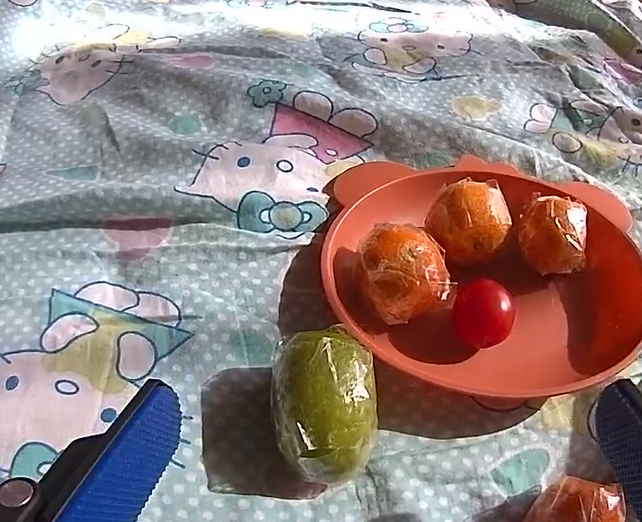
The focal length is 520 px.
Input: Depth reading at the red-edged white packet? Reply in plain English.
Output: I'd need a view that shows the red-edged white packet, and this one doesn't.
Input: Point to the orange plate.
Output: <605, 358>
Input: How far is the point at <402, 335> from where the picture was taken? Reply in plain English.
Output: I'd say 223 mm.
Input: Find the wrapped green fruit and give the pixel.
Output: <323, 414>
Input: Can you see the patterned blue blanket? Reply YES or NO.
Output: YES.
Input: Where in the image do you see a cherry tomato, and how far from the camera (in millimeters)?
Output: <483, 313>, 208 mm
